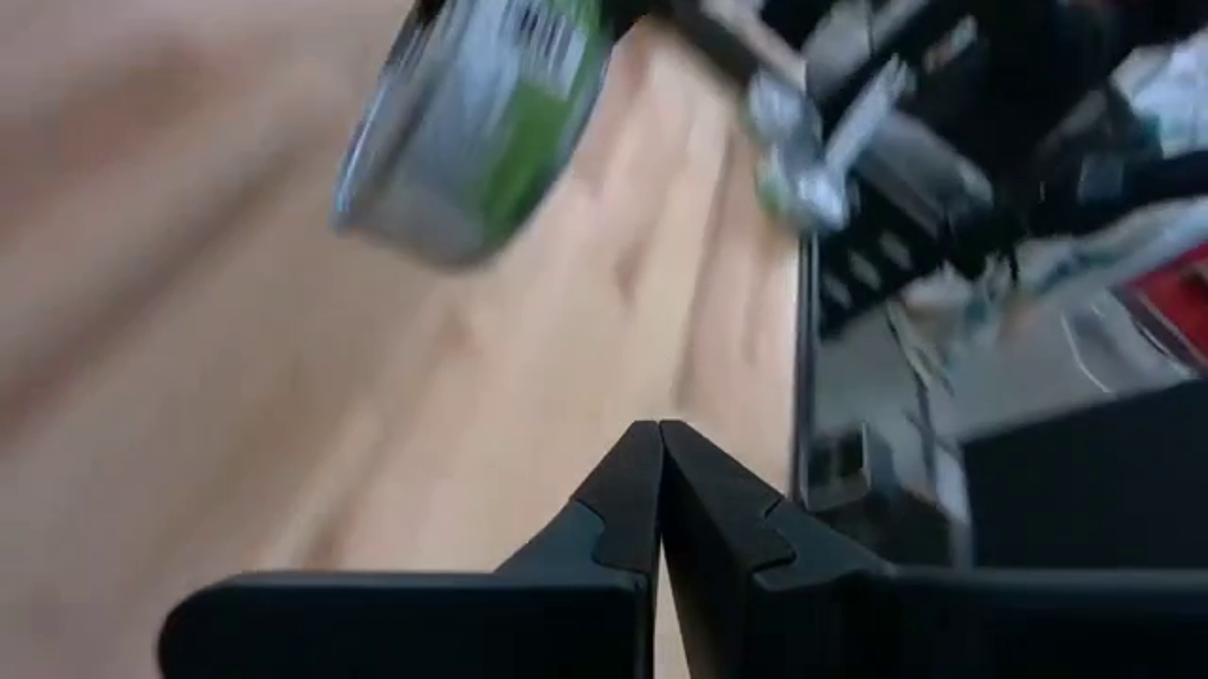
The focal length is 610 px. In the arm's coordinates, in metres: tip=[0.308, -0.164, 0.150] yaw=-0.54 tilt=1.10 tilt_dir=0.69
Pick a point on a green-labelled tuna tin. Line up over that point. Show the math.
Green-labelled tuna tin: pixel (493, 74)
Where the gripper would land: (391, 621)
Gap right in the image: about -0.046 m, ignoring height (the point only appears right of the landing spot because of the viewpoint)
Gap up in the image: about 0.062 m
Image right, in the arm's axes = (cos(yaw), sin(yaw)) = (cos(-0.54), sin(-0.54)) = (0.858, -0.514)
Image up, in the arm's axes = (-sin(yaw), cos(yaw)) = (0.514, 0.858)
Move = gap right * image right + gap up * image up = -0.046 * (0.858, -0.514) + 0.062 * (0.514, 0.858) = (-0.008, 0.077) m
New position = tip + move = (0.308, -0.164) + (-0.008, 0.077) = (0.300, -0.087) m
Length of the move = sqrt((-0.008)^2 + 0.077^2) = 0.077 m
Lined up before moving (within 0.02 m)? 0.077 >= 0.02, so no
